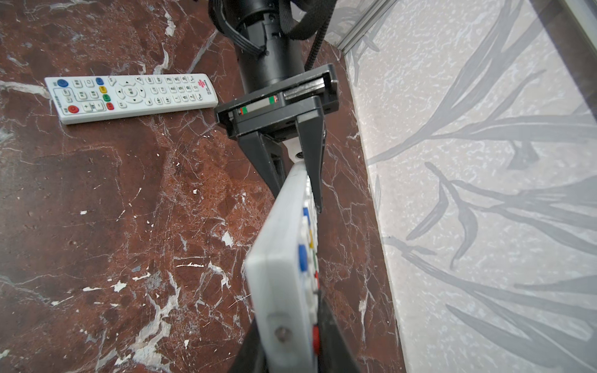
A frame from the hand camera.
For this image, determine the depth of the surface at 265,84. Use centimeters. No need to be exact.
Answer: The depth is 16 centimeters.
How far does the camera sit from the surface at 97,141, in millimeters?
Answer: Roughly 250 millimeters from the viewpoint.
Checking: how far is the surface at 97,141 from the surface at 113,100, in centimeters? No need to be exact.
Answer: ~5 centimeters
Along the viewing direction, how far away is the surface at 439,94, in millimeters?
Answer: It's about 471 millimeters away.
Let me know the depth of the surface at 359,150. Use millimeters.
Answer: Close to 566 millimeters.
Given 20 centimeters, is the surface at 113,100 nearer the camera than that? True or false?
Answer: false
